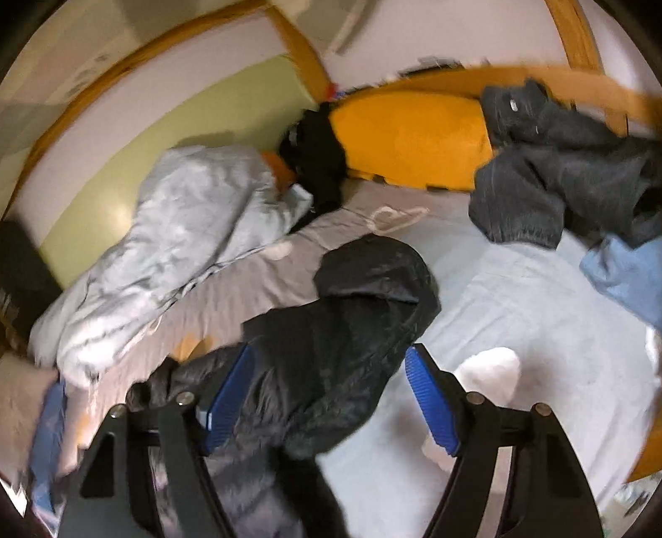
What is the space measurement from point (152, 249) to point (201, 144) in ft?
1.62

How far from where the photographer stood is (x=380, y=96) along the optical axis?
523 mm

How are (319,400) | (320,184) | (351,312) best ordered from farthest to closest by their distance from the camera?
(320,184)
(351,312)
(319,400)

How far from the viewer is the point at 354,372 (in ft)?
0.85

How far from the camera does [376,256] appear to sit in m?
0.35

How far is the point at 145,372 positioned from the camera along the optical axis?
476 mm

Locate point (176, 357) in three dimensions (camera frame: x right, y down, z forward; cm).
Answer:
(-34.1, 19.2, 46.9)

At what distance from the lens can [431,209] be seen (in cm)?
46.4

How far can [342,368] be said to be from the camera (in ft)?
0.89

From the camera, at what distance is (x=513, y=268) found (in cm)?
27.2

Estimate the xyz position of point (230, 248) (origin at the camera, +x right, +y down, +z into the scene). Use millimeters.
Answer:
(-268, -57, 650)

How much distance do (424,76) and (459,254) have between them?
468 millimetres

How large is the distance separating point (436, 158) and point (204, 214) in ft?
1.82

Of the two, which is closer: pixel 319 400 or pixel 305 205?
pixel 319 400

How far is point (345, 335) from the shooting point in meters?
0.31

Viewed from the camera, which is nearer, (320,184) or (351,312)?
(351,312)

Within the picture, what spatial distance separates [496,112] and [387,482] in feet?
1.65

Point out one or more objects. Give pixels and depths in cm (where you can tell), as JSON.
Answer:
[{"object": "light-blue garment", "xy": [629, 276]}, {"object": "orange cushion", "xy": [408, 138], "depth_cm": 49.1}]
